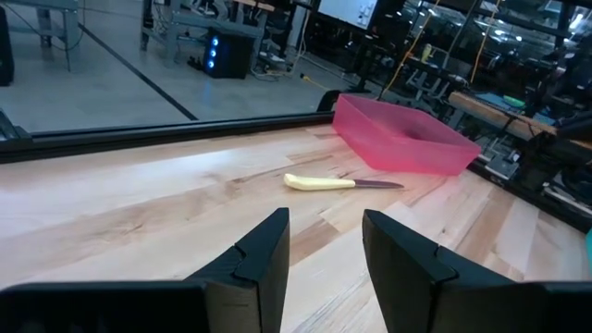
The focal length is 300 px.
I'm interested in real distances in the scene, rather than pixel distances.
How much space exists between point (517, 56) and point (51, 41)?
14.866 ft

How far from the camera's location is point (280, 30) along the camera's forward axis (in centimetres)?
413.7

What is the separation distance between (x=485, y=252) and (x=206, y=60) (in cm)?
324.9

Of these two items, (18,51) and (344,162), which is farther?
(18,51)

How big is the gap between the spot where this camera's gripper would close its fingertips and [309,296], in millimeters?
163

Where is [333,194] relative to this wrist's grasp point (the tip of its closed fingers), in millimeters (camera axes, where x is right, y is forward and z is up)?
(35, 287, -14)

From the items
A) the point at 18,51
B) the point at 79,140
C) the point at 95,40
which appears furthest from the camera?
the point at 95,40

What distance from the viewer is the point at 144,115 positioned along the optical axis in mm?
2066

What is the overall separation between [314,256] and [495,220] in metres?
0.36

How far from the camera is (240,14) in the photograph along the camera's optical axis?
3.44 m

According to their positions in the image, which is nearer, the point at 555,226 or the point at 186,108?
the point at 555,226

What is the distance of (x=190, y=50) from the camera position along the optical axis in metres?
3.40

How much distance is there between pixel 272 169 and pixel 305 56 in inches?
205.55

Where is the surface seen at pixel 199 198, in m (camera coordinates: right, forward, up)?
(-0.103, 0.310, -0.030)

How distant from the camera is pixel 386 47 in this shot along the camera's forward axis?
370.0 cm

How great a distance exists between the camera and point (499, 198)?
0.57 metres

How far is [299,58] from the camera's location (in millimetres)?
5084

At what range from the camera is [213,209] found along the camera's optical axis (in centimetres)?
30.1

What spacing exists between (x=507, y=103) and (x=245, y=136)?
2155 millimetres

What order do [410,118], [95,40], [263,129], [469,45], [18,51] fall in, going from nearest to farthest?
1. [263,129]
2. [410,118]
3. [18,51]
4. [95,40]
5. [469,45]

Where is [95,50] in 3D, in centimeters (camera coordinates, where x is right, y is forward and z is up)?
(-192.3, 280.5, 112.6)

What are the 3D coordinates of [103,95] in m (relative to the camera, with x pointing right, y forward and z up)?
(-1.406, 2.131, 0.529)

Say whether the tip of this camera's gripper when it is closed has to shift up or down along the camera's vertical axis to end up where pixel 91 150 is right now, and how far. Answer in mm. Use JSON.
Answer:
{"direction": "up", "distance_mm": 39}

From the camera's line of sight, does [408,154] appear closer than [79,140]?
No

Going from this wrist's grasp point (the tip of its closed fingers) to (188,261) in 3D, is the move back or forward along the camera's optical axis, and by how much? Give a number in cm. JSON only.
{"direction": "forward", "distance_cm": 13.1}

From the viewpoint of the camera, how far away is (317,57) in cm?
515.8

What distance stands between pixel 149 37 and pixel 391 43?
9.475 feet
